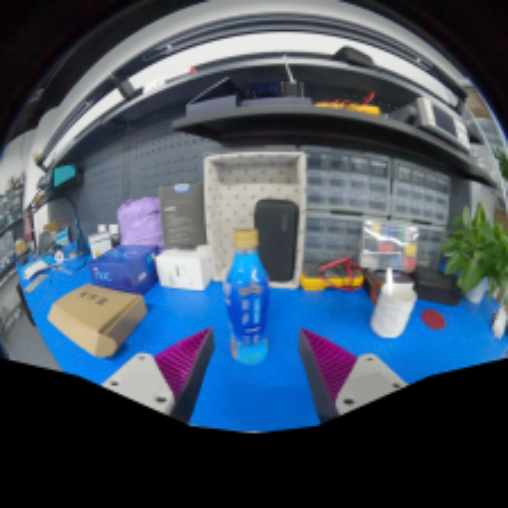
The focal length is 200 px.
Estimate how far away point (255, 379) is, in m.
0.26
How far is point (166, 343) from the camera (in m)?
0.33
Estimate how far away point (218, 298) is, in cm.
49.2
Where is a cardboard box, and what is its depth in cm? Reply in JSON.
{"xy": [96, 318], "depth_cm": 27.2}
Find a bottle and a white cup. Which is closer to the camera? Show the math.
Bottle: at (248, 307), depth ≈ 25.1 cm
White cup: at (393, 307), depth ≈ 28.4 cm
Compare the depths: 25.1 < 28.4
Answer: bottle
